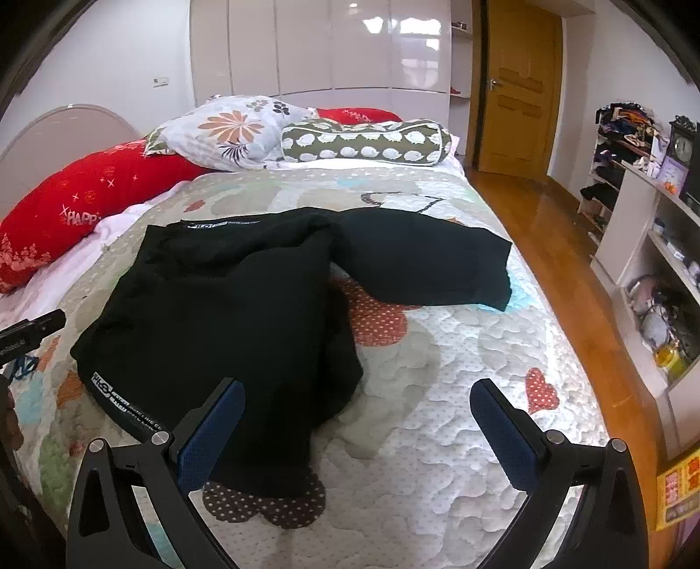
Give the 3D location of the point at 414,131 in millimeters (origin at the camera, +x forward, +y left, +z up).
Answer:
(514, -132, 384)

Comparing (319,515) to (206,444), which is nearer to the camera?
(206,444)

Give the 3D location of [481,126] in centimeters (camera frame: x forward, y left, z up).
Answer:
(200.1, -121.1, 169.7)

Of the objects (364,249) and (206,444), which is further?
(364,249)

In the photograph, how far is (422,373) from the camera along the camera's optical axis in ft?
0.617

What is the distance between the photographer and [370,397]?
17.7 centimetres

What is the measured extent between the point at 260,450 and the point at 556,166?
10.642 feet

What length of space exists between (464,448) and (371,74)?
2183 mm

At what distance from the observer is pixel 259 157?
2.026 ft

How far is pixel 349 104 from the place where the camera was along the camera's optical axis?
1.625 meters

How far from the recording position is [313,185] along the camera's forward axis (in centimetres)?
45.1

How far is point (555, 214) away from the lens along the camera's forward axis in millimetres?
1706

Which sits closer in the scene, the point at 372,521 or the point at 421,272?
the point at 372,521

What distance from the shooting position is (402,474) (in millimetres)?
137

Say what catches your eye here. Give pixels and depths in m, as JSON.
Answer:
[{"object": "black pants", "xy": [228, 307], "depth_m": 0.197}, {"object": "quilt", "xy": [460, 372], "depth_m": 0.187}]

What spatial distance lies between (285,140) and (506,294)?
60.6 centimetres

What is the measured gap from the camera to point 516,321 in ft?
0.734

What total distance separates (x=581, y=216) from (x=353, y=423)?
2450 millimetres
